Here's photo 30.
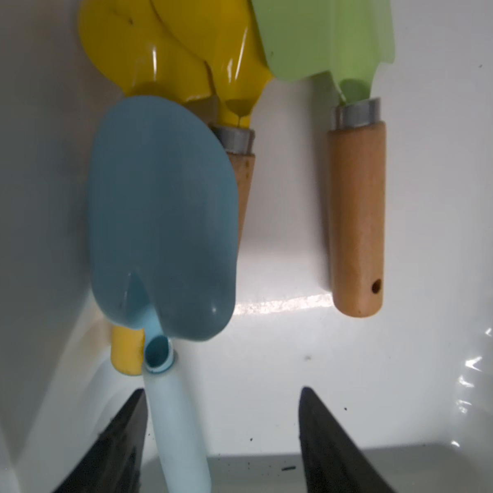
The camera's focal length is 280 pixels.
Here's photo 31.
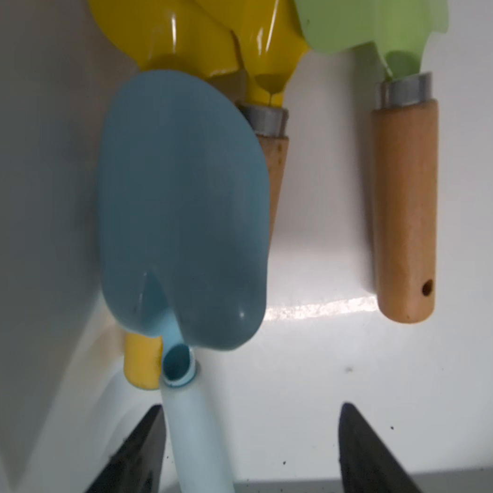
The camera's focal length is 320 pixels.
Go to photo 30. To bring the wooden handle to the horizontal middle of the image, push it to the left.
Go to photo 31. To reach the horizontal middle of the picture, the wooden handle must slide left.
